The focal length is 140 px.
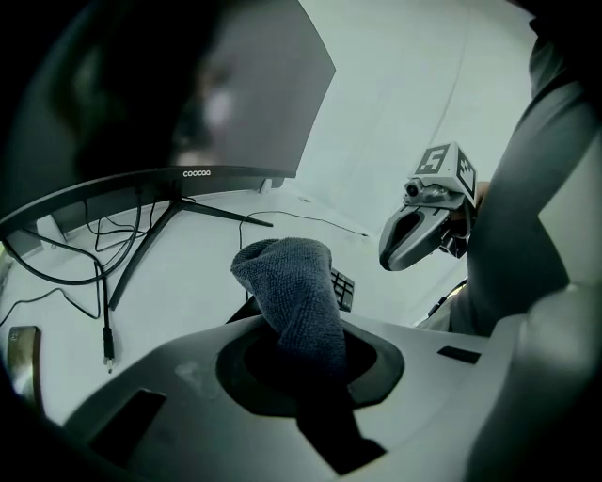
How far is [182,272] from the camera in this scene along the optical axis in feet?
0.521

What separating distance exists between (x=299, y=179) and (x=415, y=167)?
586 millimetres

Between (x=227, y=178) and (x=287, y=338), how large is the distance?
391 mm

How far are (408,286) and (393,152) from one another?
734 millimetres

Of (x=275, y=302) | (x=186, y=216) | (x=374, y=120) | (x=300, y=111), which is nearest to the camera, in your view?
(x=275, y=302)

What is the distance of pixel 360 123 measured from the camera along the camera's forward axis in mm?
537

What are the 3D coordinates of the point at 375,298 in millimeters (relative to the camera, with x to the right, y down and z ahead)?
(161, 129, 279)

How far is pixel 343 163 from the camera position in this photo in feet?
2.086

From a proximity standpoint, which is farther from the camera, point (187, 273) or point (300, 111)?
point (300, 111)

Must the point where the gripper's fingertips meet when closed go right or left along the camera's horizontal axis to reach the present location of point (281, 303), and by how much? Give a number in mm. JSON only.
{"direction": "left", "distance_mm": 19}

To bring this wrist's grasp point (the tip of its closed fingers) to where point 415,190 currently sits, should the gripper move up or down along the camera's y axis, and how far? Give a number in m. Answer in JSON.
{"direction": "up", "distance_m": 0.127}

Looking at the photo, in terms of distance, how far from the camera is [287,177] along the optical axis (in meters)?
0.393

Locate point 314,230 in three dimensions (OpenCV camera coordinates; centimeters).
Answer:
(3.8, -3.1, 43.2)

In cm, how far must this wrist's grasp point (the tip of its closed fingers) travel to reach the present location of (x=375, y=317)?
20.4

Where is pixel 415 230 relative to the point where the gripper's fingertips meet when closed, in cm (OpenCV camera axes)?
(13.5, -6.6, 4.2)

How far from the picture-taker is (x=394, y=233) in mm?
180

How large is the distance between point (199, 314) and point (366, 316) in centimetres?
25.9

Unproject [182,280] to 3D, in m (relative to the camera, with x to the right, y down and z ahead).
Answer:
(-0.157, 0.053, 0.152)

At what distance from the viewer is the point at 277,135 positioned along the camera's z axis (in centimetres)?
26.2

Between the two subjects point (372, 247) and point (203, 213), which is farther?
point (372, 247)

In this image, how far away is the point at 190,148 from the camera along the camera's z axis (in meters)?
0.137

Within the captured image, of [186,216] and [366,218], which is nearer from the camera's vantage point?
[186,216]

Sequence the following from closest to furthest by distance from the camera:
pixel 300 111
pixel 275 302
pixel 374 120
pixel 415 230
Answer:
1. pixel 275 302
2. pixel 415 230
3. pixel 300 111
4. pixel 374 120

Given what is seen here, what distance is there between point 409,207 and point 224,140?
0.305 m

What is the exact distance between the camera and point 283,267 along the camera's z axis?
0.077m

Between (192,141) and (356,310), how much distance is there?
14.25 inches

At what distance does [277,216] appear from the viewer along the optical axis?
1.349 feet
